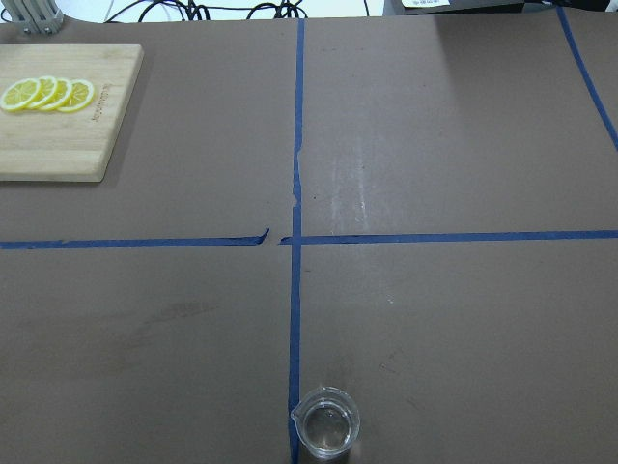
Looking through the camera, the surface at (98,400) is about 0.41 m away.
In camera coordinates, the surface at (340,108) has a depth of 0.60 m.
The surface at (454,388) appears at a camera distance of 0.41 m.
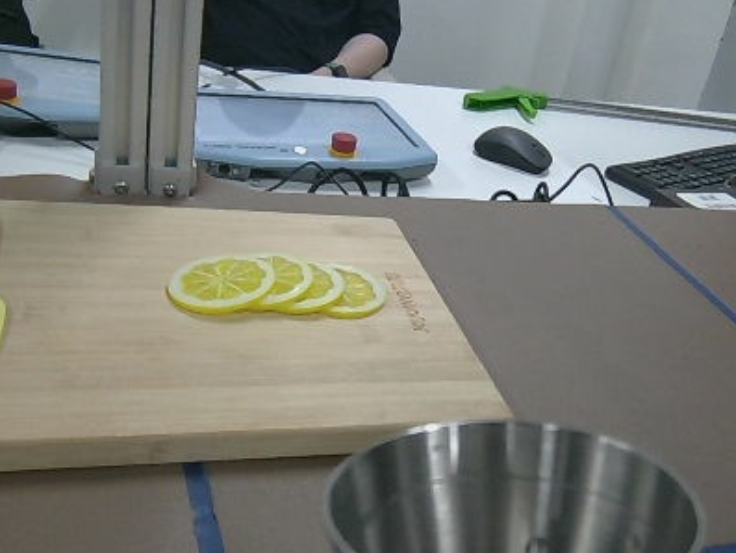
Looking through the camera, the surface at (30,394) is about 0.39 m away.
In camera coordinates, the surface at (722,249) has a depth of 0.73 m.
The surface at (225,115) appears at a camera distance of 1.04 m.
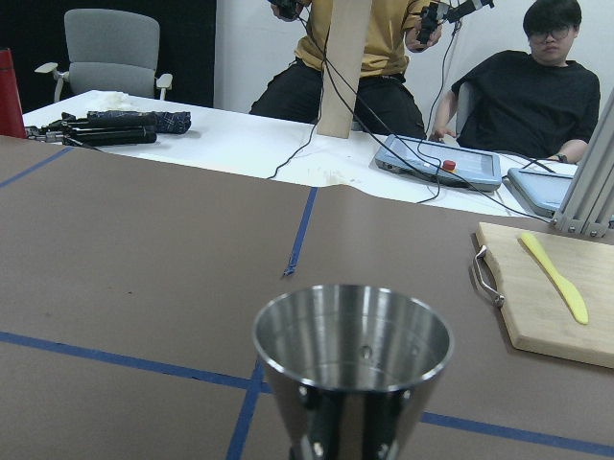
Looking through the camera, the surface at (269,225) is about 0.58 m away.
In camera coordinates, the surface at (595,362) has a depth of 0.42 m.
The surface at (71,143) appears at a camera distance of 0.92 m.
